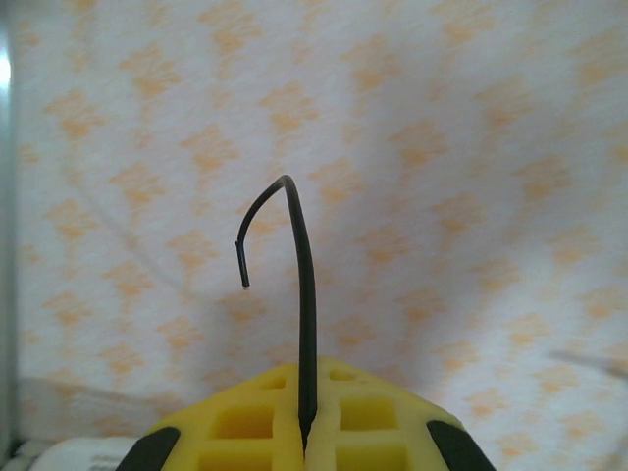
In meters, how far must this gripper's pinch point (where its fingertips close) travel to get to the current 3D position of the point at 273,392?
0.02

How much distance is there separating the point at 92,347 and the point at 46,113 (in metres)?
0.30

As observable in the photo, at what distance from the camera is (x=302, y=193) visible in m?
0.43

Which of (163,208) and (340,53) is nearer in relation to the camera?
(340,53)

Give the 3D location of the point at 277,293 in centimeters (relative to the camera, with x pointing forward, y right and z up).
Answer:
(47.6, -3.9, -7.1)

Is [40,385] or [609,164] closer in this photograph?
[609,164]

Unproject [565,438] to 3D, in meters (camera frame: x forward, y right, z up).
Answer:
(0.547, 0.367, -0.289)

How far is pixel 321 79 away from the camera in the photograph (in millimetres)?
388

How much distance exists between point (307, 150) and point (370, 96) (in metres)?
0.08

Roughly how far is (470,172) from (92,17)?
414 mm

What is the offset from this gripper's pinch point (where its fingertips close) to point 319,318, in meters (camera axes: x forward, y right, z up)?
(0.395, 0.012, -0.069)

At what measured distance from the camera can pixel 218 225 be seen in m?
0.45

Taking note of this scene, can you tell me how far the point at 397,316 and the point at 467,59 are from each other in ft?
0.98

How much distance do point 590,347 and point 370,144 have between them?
392 mm

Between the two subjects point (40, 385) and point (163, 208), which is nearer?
point (163, 208)

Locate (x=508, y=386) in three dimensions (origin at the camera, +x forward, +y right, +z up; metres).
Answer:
(0.518, 0.270, -0.203)

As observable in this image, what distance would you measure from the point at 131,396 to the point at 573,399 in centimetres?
61.1

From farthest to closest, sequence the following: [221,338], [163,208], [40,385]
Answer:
[40,385] > [221,338] > [163,208]

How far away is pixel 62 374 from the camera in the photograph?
527 millimetres

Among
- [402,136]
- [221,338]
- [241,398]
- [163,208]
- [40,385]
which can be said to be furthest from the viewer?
[40,385]

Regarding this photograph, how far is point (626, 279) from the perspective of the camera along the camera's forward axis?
1.499 ft

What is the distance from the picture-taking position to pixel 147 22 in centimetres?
37.2

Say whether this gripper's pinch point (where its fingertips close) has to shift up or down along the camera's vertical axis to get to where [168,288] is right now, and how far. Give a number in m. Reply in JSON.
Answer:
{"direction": "down", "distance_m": 0.030}

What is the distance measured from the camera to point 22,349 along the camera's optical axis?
0.51 m

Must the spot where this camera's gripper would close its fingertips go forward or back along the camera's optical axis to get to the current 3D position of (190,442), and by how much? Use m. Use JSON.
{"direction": "back", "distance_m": 0.035}

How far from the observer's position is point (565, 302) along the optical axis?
0.47m

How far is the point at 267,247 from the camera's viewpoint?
45.5 cm
